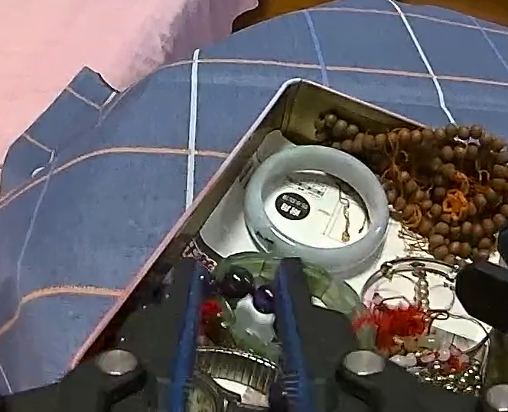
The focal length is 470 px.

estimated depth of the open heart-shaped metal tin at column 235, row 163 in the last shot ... 21 cm
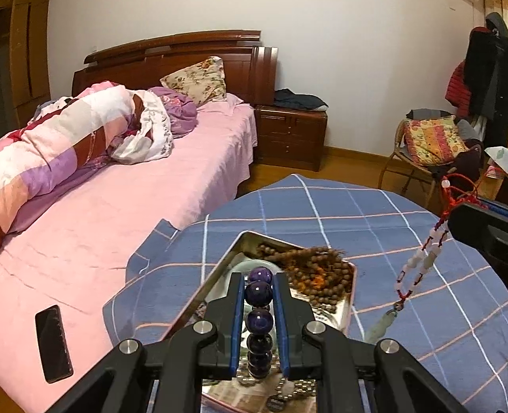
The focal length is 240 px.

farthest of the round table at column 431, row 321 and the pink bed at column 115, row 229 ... the pink bed
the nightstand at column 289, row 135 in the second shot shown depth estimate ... 172 cm
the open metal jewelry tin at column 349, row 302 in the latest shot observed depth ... 22 cm
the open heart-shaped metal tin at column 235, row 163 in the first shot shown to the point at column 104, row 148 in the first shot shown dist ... 9 cm
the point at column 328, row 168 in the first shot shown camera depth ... 25 cm
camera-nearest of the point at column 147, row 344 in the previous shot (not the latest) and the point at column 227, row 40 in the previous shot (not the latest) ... the point at column 147, row 344 in the previous shot (not the latest)
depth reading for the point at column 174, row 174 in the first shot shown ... 25 cm
